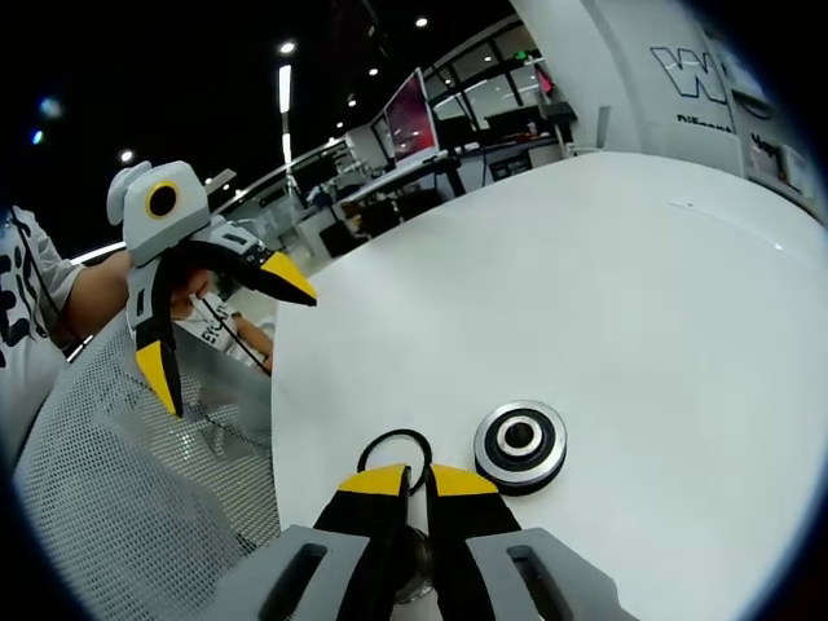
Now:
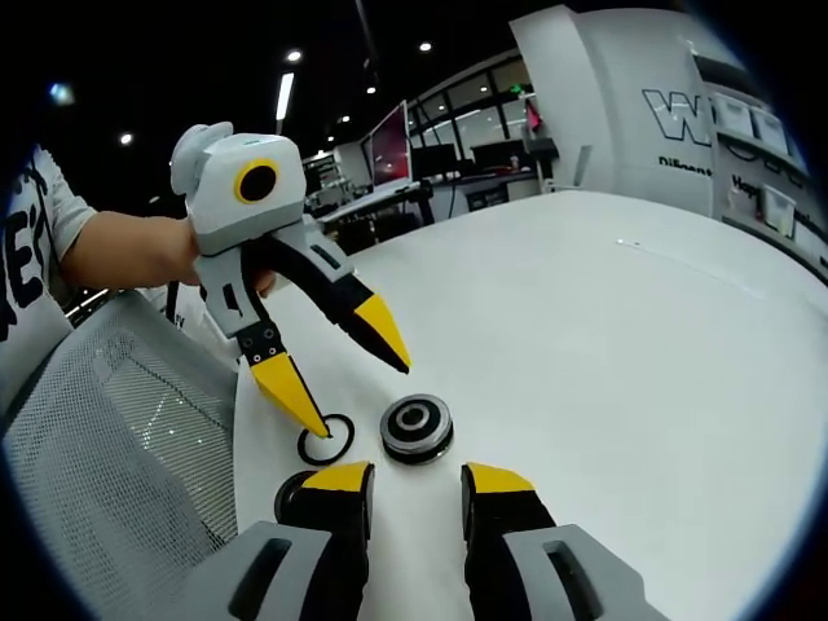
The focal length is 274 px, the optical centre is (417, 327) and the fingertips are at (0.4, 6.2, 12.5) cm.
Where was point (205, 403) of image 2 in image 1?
[235, 415]
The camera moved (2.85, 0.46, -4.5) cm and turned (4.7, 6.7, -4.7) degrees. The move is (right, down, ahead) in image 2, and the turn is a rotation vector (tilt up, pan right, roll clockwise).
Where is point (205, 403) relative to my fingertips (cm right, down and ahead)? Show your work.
Same point in image 1: (235, 415)
Lens distortion: too large to triangulate
Depth ≈ 20.6 cm
Right of the camera ≈ -21.3 cm
Down from the camera ≈ 7.6 cm
From the fingertips = (right, down, depth) − fingertips = (-21.3, 7.6, 20.6) − (0.4, 6.2, 12.5) = (-21.7, 1.4, 8.1) cm
Would closing now pinch that exact spot? no
